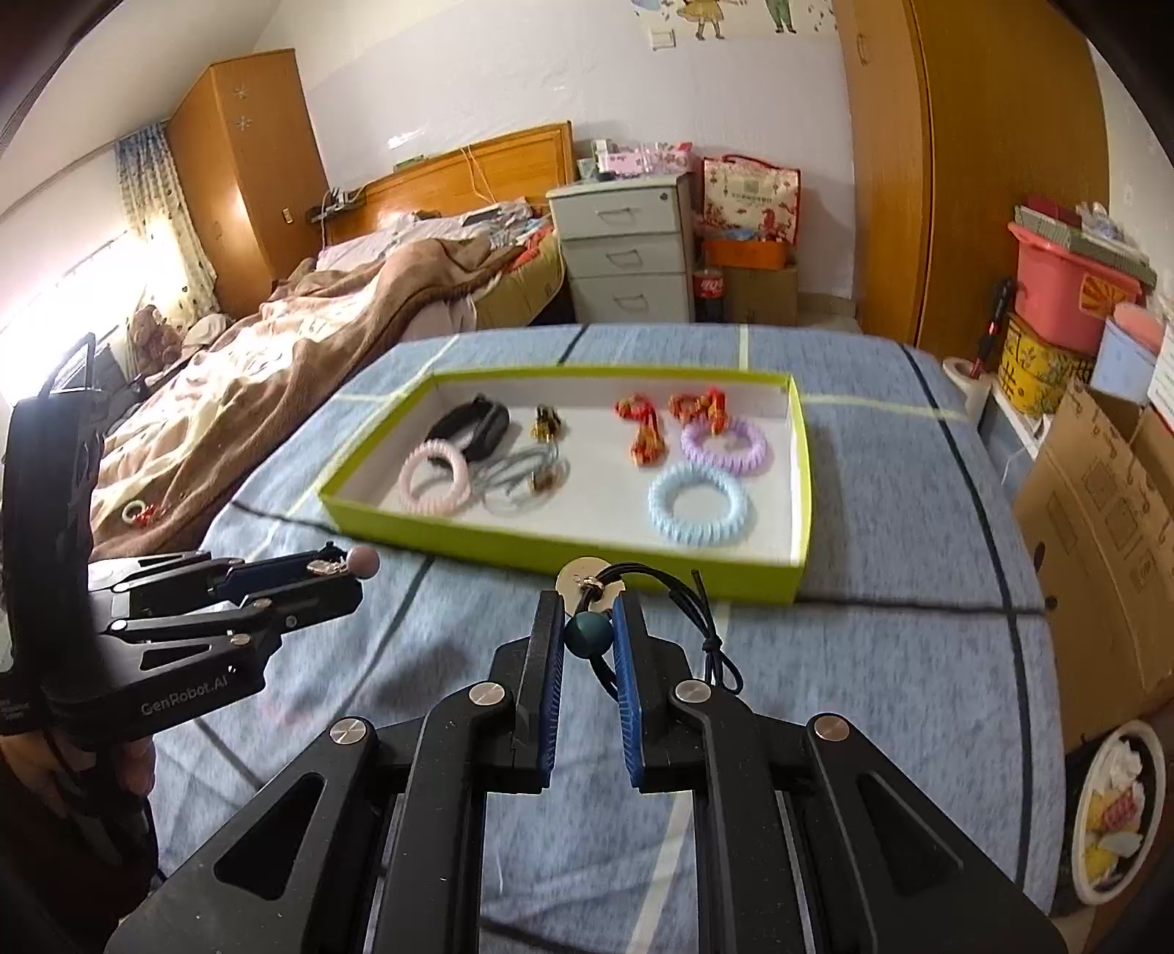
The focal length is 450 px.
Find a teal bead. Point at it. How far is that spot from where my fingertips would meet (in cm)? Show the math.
Where the fingertips would meet: at (587, 617), depth ≈ 12.9 cm
Teal bead: at (588, 634), depth ≈ 11.9 cm
Forward = object depth - fingertip depth = 11.9 - 12.9 = -1.0 cm
Right of the fingertips ≈ 0.0 cm
Down from the fingertips ≈ 0.2 cm
Total distance = √(forward² + right² + down²) = √((-1.0)² + 0.0² + 0.2²) = 1.0 cm
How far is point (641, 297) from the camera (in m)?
1.325
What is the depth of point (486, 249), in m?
1.245
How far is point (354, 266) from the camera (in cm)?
154.2
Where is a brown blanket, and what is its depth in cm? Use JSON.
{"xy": [271, 389], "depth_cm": 68.3}
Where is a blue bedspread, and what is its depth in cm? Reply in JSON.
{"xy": [915, 630], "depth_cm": 15.5}
